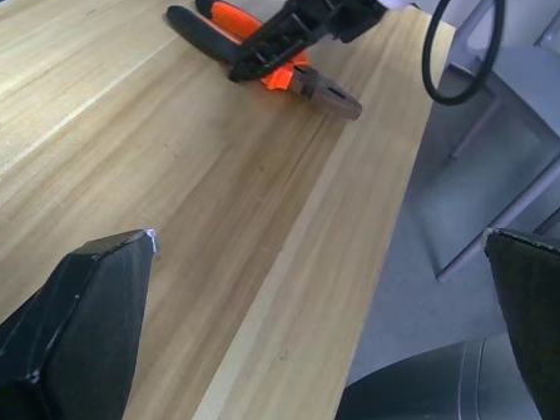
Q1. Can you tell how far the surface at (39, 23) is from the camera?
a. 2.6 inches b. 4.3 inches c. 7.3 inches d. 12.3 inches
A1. d. 12.3 inches

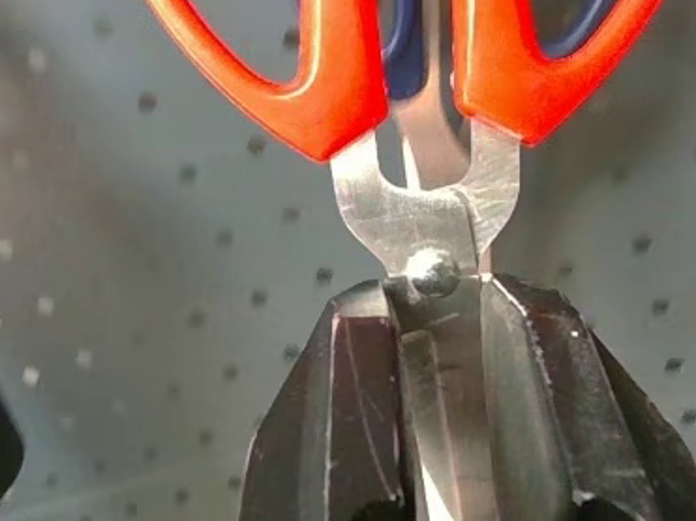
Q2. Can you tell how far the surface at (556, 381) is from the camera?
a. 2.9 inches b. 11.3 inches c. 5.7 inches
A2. a. 2.9 inches

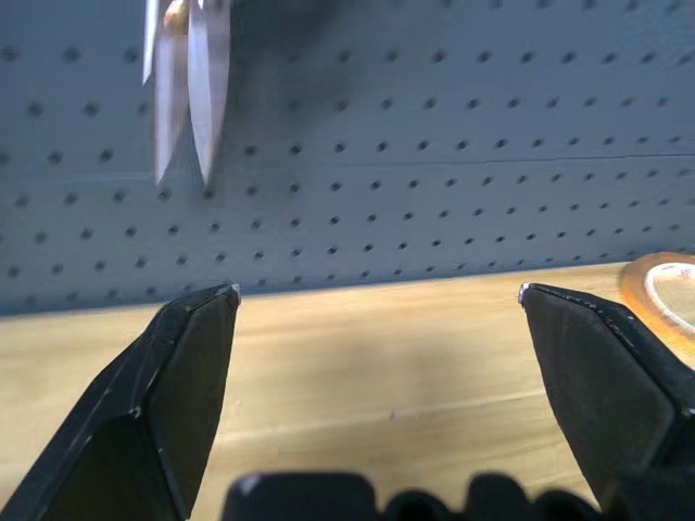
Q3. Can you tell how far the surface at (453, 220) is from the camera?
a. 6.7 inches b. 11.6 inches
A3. b. 11.6 inches

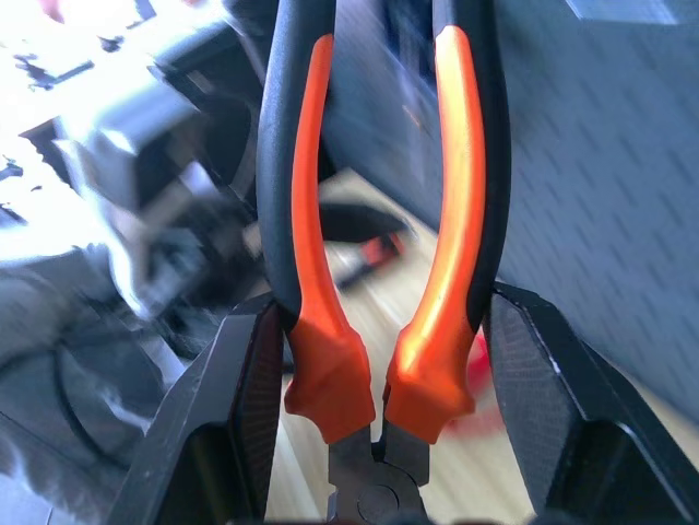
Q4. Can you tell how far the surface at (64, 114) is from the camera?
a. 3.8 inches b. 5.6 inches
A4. b. 5.6 inches

